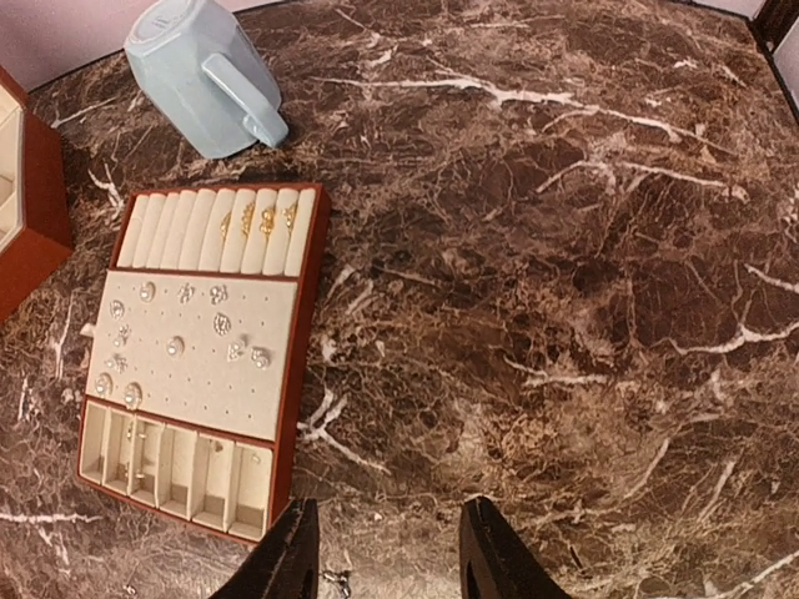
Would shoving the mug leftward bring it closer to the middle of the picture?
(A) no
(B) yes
(A) no
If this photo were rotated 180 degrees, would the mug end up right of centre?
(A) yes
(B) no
(A) yes
